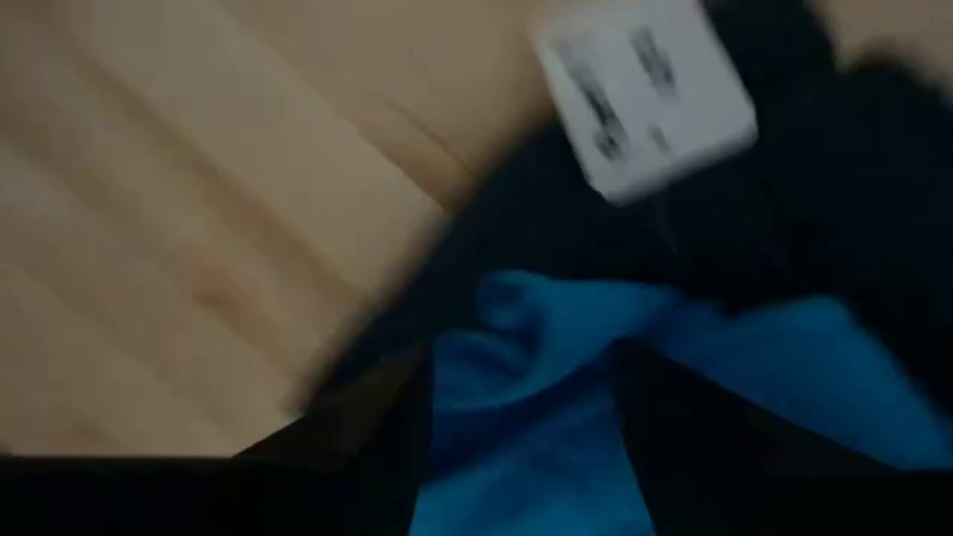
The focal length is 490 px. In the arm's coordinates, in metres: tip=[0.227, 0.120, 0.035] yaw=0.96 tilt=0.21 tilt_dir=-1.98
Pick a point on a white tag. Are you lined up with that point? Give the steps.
White tag: at (614, 37)
Spot straight below the gripper: (546, 272)
Offset right in the image ≈ 0.015 m
Offset up in the image ≈ 0.066 m
Image right, in the arm's axes = (cos(yaw), sin(yaw)) = (cos(0.96), sin(0.96)) = (0.574, 0.819)
Image up, in the arm's axes = (-sin(yaw), cos(yaw)) = (-0.819, 0.574)
Move = offset right × image right + offset up × image up = 0.015 × (0.574, 0.819) + 0.066 × (-0.819, 0.574) = (-0.045, 0.050) m
Target = tip + move = (0.227, 0.120) + (-0.045, 0.050) = (0.182, 0.170) m
Length of the move = √((-0.045)² + 0.050²) = 0.067 m
Lined up (within 0.02 m)? 0.067 ≥ 0.02, so no
